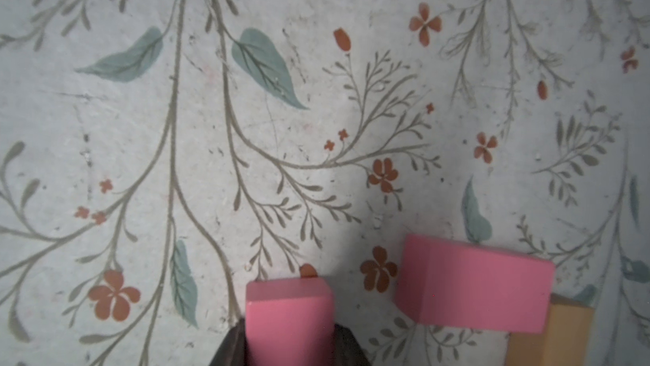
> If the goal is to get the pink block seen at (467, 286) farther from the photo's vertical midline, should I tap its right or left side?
left
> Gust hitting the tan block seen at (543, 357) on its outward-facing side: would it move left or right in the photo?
left
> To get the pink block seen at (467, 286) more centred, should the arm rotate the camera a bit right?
yes
